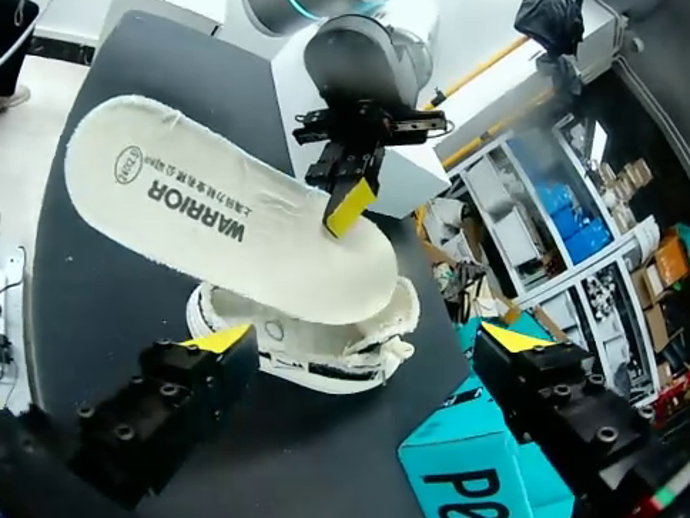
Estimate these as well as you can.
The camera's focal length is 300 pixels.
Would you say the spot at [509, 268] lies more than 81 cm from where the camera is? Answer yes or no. yes
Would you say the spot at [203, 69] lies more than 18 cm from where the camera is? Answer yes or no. yes
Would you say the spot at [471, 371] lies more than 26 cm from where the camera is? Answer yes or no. yes
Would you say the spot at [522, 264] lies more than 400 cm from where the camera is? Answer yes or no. no
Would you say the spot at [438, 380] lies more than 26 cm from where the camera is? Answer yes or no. yes
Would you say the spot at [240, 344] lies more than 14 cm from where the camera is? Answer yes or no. no
